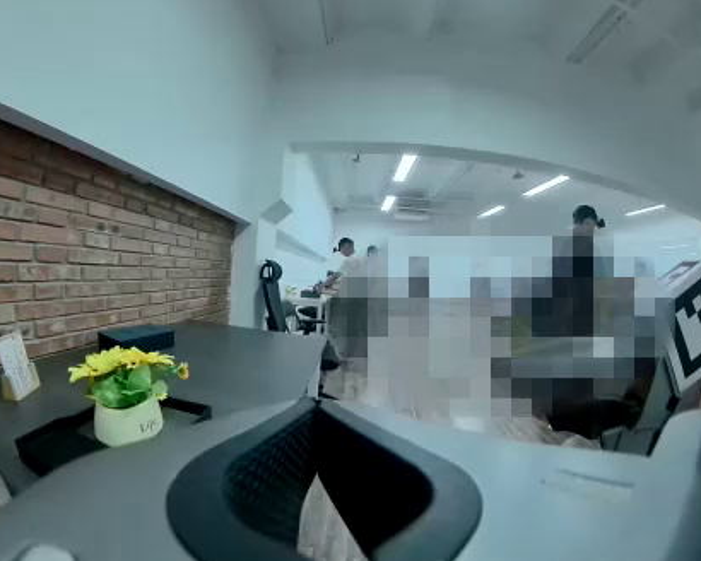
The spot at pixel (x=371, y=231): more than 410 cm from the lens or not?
yes

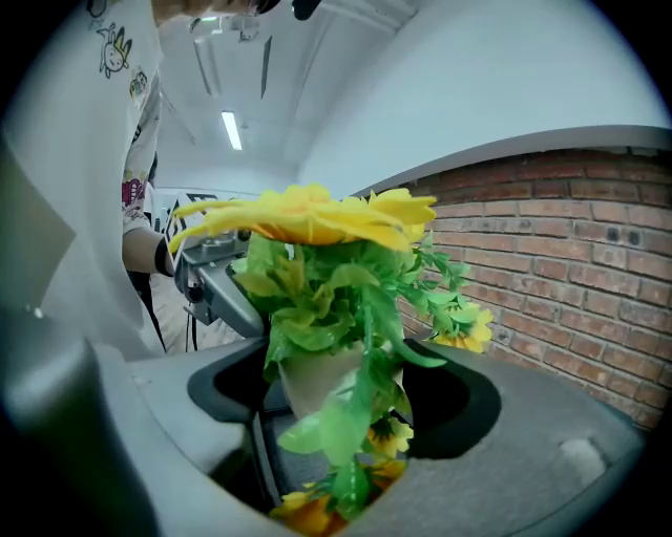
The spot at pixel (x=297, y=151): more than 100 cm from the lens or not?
yes

